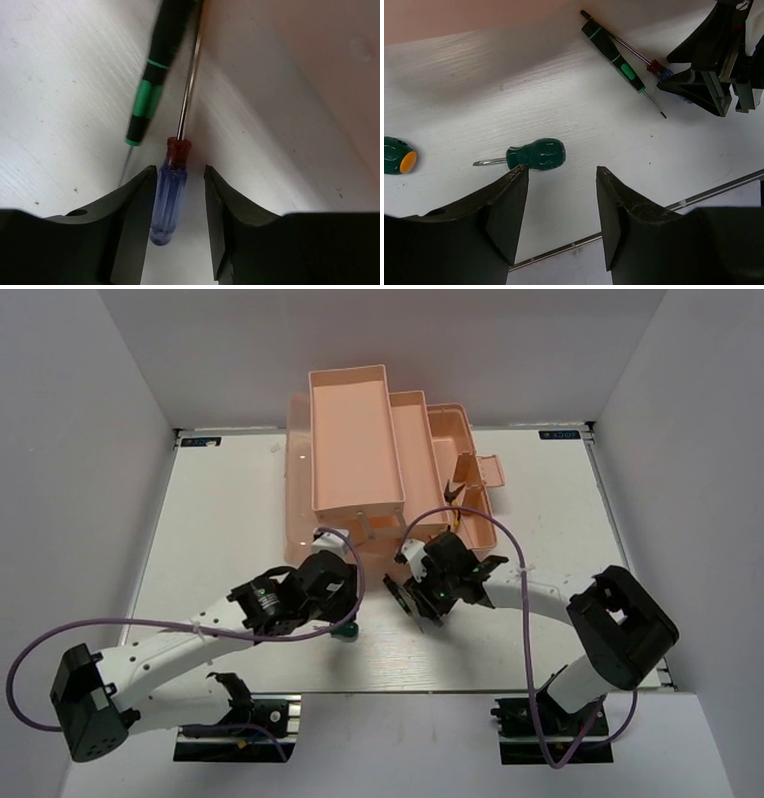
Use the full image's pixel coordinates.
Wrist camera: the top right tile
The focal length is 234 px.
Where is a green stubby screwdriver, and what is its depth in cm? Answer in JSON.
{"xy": [535, 155], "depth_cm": 23.9}
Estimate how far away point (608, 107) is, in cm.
27.5
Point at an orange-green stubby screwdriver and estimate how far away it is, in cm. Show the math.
Location: (397, 155)
Endpoints: (400, 140), (400, 174)
Size in the image = 174 - 140 = 34 px
Actual size ≈ 3.2 cm
Distance = focal length * actual size / size in the image = 234 * 3.2 / 34 = 22.0 cm
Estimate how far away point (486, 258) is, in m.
0.08
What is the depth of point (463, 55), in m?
0.23
